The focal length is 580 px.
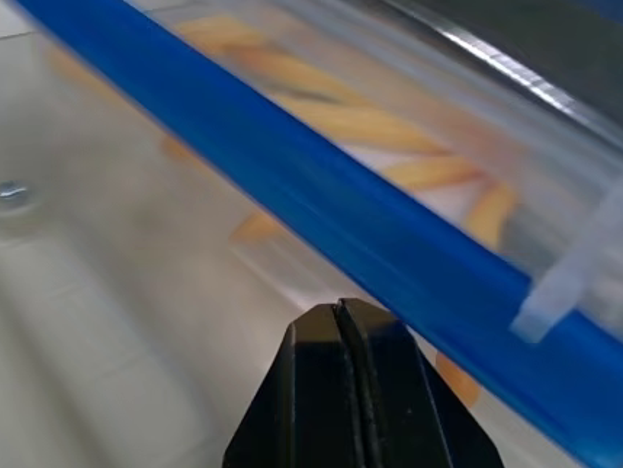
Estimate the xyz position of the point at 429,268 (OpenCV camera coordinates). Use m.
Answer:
(0.020, 0.006, 0.096)

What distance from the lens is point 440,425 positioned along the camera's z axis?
6.3 centimetres

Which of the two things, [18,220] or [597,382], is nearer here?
[597,382]

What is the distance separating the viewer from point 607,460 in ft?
0.259

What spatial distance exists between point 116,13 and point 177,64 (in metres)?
0.024

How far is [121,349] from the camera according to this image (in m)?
0.163

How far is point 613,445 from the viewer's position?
79 mm

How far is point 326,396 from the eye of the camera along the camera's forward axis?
0.215 feet

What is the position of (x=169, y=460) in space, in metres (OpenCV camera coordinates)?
(-0.036, 0.057, 0.140)

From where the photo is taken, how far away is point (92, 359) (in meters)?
0.159

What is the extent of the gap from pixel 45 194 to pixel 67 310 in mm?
56

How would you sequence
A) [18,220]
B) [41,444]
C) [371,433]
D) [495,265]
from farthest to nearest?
[18,220], [41,444], [495,265], [371,433]

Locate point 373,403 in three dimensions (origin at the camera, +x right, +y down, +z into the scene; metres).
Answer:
(0.007, 0.019, 0.065)

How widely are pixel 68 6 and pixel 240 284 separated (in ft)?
0.302

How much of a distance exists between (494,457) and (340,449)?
18 mm

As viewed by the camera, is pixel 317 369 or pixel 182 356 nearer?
pixel 317 369

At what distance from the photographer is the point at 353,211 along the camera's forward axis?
104 millimetres

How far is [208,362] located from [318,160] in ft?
0.262

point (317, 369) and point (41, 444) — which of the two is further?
point (41, 444)

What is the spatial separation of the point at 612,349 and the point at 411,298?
0.031 m

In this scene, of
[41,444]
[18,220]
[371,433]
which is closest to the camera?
[371,433]

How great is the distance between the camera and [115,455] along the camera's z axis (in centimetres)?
14.0

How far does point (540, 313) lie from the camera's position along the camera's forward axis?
0.088 m
